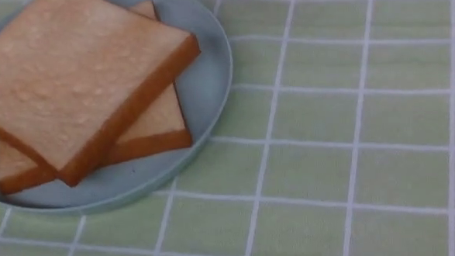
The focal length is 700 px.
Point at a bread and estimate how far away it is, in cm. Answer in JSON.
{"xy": [66, 77], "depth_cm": 41.1}
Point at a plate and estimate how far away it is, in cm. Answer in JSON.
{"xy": [121, 182], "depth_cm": 40.0}
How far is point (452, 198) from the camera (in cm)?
35.2
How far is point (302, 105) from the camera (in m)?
0.407
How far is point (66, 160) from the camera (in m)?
0.377
